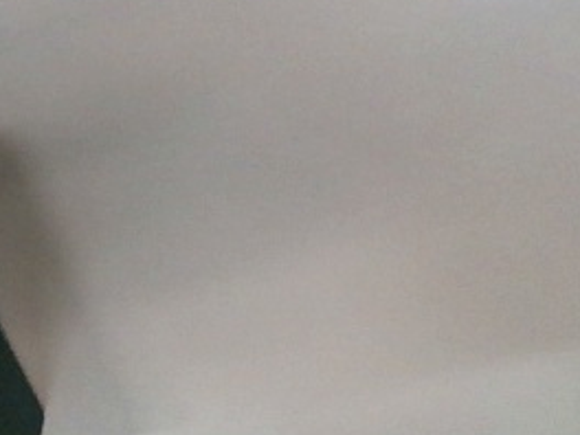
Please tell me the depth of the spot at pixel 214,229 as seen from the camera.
Its depth is about 51.8cm.

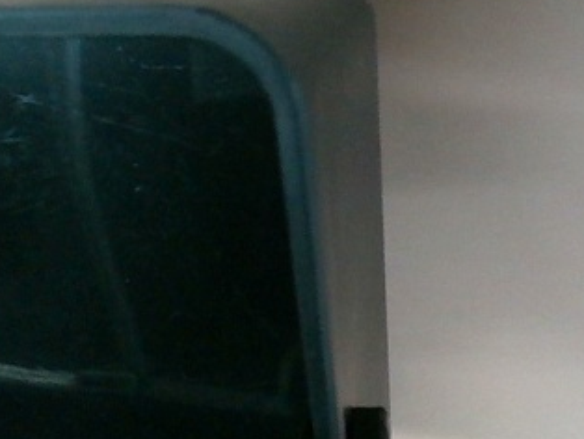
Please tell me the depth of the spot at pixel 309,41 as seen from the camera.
Its depth is about 11.3cm.

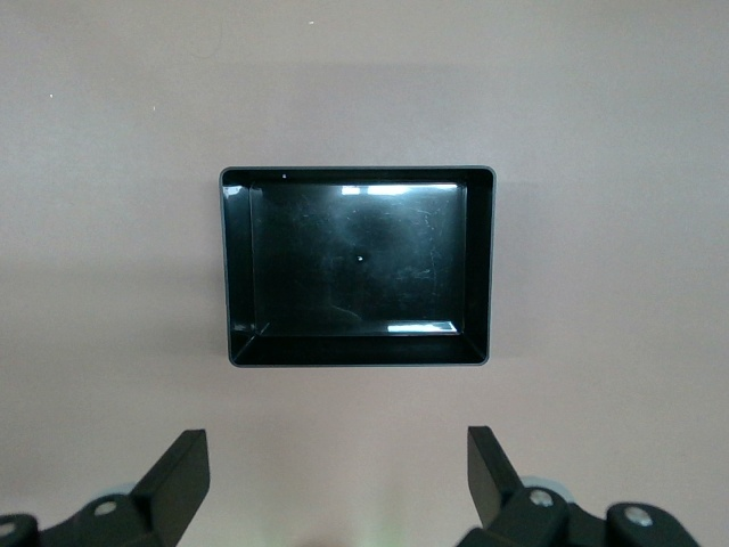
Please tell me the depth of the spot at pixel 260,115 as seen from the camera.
Its depth is about 59.0cm.

